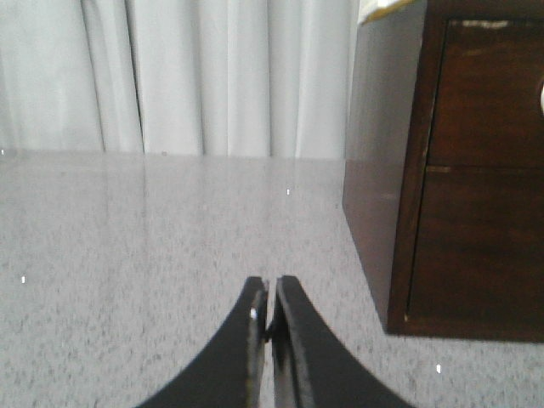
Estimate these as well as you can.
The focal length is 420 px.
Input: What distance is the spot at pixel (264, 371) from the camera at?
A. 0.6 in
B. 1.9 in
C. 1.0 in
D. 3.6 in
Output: D. 3.6 in
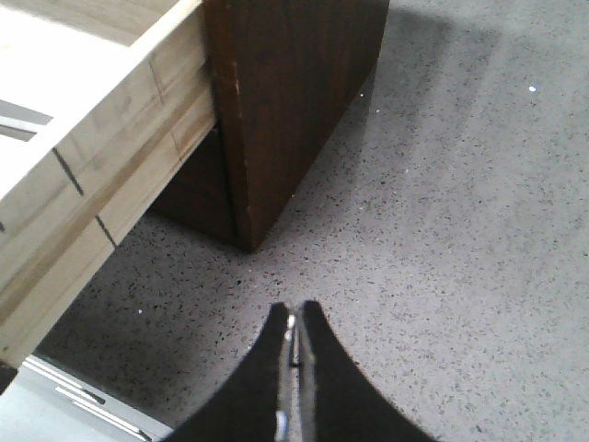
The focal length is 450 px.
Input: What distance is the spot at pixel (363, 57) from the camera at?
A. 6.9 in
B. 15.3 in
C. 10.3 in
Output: B. 15.3 in
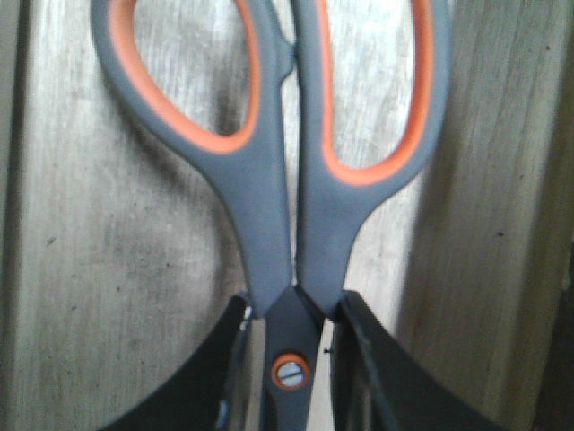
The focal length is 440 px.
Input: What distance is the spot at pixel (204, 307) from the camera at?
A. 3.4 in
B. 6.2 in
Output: B. 6.2 in
